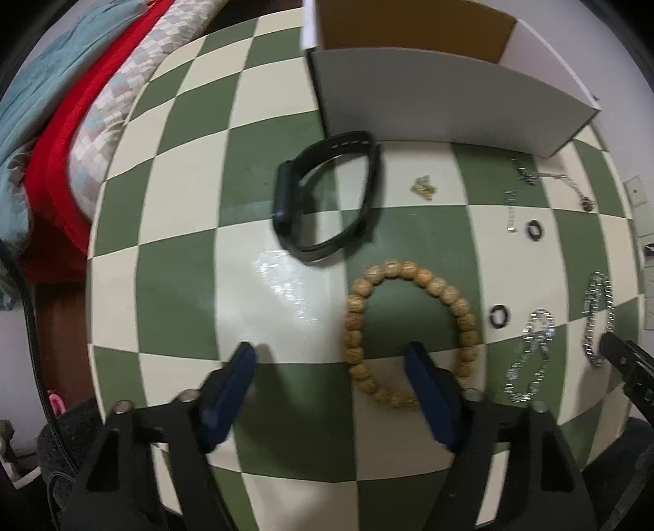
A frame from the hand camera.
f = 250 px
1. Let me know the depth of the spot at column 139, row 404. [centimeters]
13.5
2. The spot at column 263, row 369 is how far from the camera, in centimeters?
13.0
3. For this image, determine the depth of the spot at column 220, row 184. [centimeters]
14.7
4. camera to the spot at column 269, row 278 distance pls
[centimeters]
13.5
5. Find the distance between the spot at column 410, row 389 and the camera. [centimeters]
12.0
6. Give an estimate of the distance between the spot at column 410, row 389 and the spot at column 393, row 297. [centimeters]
5.1
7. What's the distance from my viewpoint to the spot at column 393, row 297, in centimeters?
12.8
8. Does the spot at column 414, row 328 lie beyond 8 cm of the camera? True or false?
true
